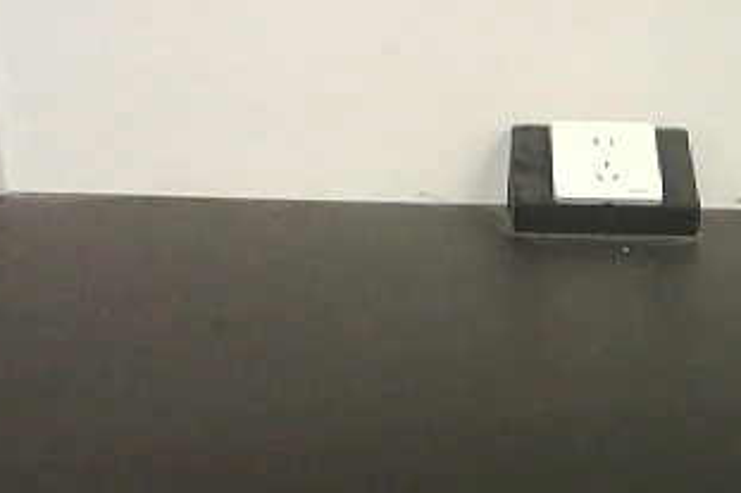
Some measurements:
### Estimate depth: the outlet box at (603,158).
93.4 centimetres.

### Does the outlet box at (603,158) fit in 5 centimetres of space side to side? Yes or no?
No.

